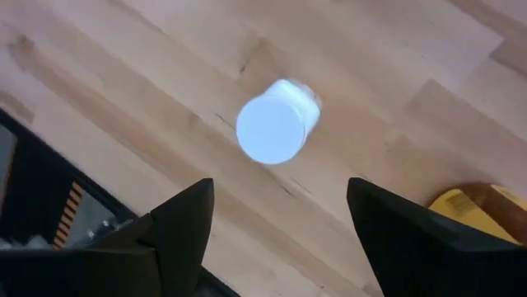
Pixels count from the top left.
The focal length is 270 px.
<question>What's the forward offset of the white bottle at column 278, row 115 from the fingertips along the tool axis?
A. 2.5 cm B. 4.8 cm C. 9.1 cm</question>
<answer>B</answer>
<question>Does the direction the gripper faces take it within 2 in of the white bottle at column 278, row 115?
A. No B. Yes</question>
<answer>B</answer>
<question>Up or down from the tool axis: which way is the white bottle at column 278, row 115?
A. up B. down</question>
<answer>A</answer>
